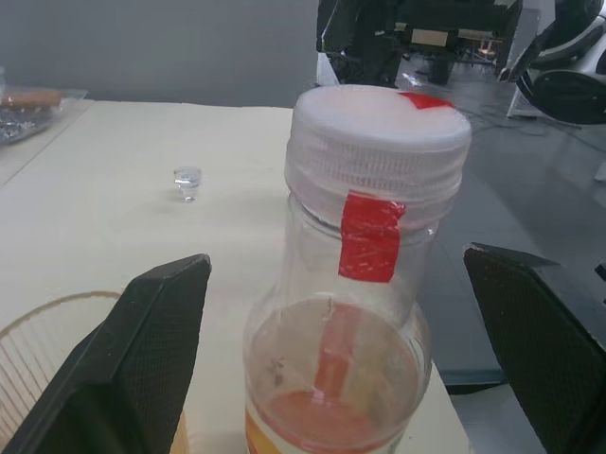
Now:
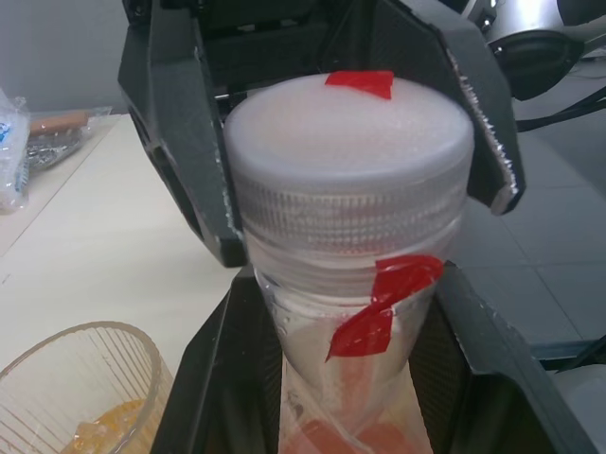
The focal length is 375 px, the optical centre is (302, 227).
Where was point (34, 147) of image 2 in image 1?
[0, 119]
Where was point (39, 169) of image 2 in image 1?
[2, 143]
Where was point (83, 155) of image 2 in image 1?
[52, 135]
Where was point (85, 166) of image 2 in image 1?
[54, 147]
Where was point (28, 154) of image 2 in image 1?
out of view
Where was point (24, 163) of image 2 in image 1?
out of view
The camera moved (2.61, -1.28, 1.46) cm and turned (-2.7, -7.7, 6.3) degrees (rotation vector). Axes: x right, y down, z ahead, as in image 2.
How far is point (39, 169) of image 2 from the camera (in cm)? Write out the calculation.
Match in image 1: (2, 143)
Lens distortion: small
Corrected for the turn = (2, 143) rotated by (2.7, 7.7, -6.3) degrees = (67, 161)
Parallax in x = 67 − 39 = 28 px
Pixels from centre = 67 − 302 = -235 px
Depth = (focal length × move right − pixels from centre × move ahead) / parallax = (375 × 2.61 − (-235) × 1.46) / 28 = (978.75 − (-343.1)) / 28 = 1321.85 / 28 = 47.2 cm
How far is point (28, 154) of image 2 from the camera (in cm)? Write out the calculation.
Match in image 1: out of view, so can't triangulate
Estimated depth ≈ 46.5 cm
